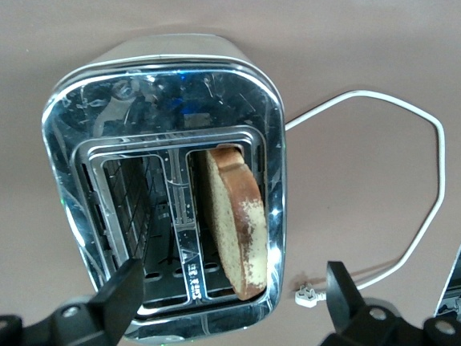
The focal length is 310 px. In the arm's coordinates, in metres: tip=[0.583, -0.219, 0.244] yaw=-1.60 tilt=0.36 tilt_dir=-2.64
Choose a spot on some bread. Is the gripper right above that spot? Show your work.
Bread: pixel (234, 209)
Going straight down, the gripper lands at: (231, 235)
Error right in the picture ≈ 0.002 m
Error up in the picture ≈ 0.018 m
Picture right, in the arm's axes = (cos(yaw), sin(yaw)) = (cos(-1.60), sin(-1.60)) = (-0.029, -1.000)
Picture up, in the arm's axes = (-sin(yaw), cos(yaw)) = (1.000, -0.029)
Move = error right * picture right + error up * picture up = 0.002 * (-0.029, -1.000) + 0.018 * (1.000, -0.029) = (0.018, -0.003) m
Goal = tip + move = (0.583, -0.219) + (0.018, -0.003) = (0.601, -0.222) m
Distance to move = sqrt(0.018^2 + (-0.003)^2) = 0.018 m
Lined up (within 0.02 m)? 0.018 < 0.02, so yes
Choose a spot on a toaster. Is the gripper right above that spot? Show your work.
Toaster: pixel (131, 119)
Going straight down, the gripper lands at: (231, 235)
Error right in the picture ≈ -0.052 m
Error up in the picture ≈ 0.067 m
Picture right, in the arm's axes = (cos(yaw), sin(yaw)) = (cos(-1.60), sin(-1.60)) = (-0.029, -1.000)
Picture up, in the arm's axes = (-sin(yaw), cos(yaw)) = (1.000, -0.029)
Move = error right * picture right + error up * picture up = -0.052 * (-0.029, -1.000) + 0.067 * (1.000, -0.029) = (0.069, 0.050) m
Goal = tip + move = (0.583, -0.219) + (0.069, 0.050) = (0.652, -0.169) m
Distance to move = sqrt(0.069^2 + 0.050^2) = 0.085 m
Lined up (within 0.02 m)? 0.085 >= 0.02, so no
